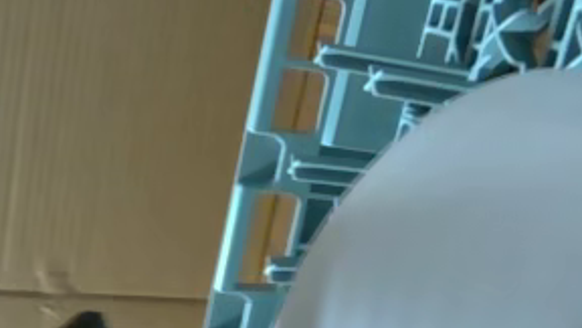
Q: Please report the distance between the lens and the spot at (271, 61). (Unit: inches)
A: 13 inches
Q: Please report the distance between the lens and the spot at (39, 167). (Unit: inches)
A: 20 inches
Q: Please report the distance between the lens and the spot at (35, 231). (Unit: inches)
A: 21 inches
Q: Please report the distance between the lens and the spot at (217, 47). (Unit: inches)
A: 21 inches
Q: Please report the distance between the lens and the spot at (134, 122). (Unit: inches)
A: 21 inches
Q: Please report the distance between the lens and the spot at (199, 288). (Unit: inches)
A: 24 inches
